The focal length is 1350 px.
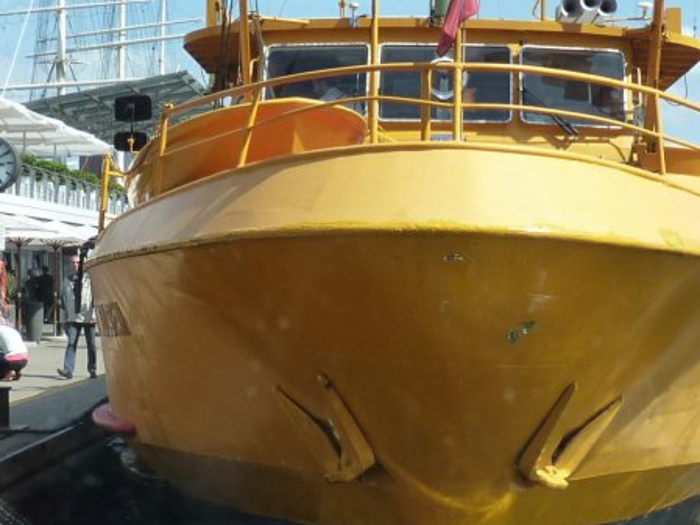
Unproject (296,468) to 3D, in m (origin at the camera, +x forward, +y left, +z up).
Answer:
(6.35, 0.25, -0.97)

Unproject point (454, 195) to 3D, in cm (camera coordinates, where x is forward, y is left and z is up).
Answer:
(546, -42, 27)

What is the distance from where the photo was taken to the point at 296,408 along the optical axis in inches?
242

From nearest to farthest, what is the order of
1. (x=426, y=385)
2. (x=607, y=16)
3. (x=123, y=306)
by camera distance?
1. (x=426, y=385)
2. (x=123, y=306)
3. (x=607, y=16)

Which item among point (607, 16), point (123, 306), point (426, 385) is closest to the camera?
point (426, 385)

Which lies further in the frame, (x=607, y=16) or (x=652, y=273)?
(x=607, y=16)

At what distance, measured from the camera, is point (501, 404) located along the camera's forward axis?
571 cm

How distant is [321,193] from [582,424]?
156 cm

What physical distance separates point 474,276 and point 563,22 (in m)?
3.86

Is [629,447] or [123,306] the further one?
[123,306]

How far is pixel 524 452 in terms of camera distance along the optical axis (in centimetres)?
588

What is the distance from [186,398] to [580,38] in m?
3.66

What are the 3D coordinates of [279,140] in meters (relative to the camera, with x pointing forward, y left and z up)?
(6.91, 0.35, 0.62)

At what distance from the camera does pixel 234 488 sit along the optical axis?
6.89 meters

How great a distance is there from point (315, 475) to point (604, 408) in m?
1.36

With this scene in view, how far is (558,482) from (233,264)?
1.73 meters

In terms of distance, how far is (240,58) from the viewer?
8641mm

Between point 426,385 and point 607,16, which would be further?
point 607,16

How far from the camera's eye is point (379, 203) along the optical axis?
555 cm

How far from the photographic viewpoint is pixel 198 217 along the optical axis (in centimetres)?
630

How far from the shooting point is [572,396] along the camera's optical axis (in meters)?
5.85

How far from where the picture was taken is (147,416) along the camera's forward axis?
7.65 m

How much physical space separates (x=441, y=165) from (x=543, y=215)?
1.57ft
